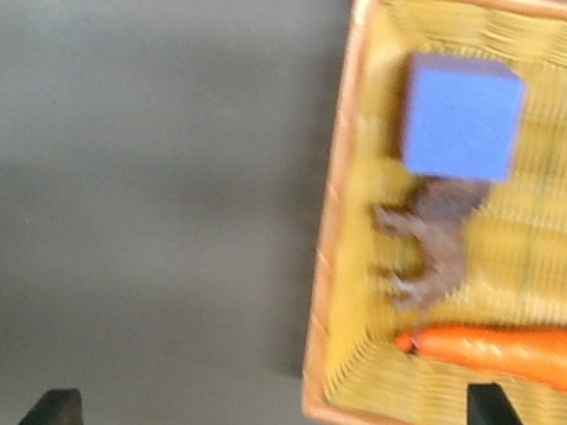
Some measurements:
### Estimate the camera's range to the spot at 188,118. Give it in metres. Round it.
0.46

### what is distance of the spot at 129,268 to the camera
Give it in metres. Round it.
0.50

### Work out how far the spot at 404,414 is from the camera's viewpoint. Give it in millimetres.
428

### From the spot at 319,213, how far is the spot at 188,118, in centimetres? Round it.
11

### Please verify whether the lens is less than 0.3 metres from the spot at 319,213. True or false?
False.

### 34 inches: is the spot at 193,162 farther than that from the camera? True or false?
False.

